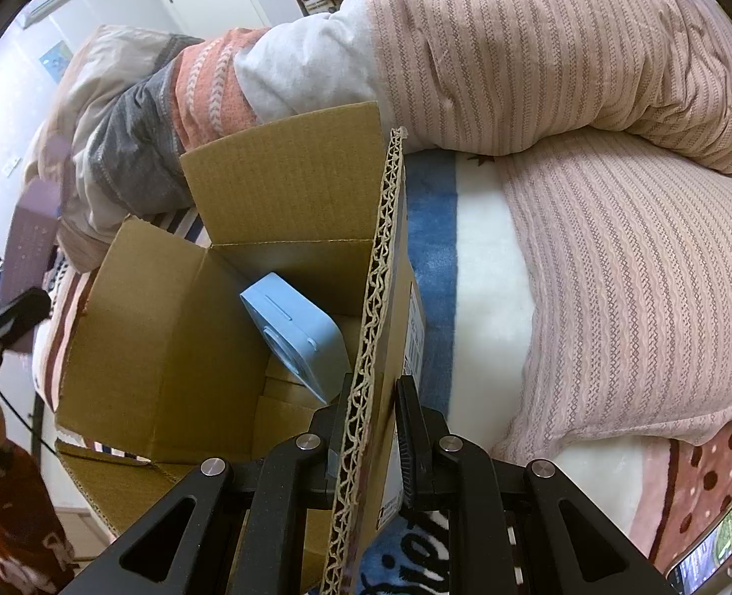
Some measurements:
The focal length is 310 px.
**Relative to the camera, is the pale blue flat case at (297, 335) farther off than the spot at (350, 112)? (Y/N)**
Y.

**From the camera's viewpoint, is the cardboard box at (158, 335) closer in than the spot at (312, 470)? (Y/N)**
N.

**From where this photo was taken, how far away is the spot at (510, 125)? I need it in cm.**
21.1 centimetres, roughly.

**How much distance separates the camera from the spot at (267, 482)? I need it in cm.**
About 6.2 centimetres from the camera.

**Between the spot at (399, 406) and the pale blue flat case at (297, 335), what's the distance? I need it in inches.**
I get 3.8 inches.

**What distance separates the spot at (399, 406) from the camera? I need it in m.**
Its depth is about 0.092 metres.

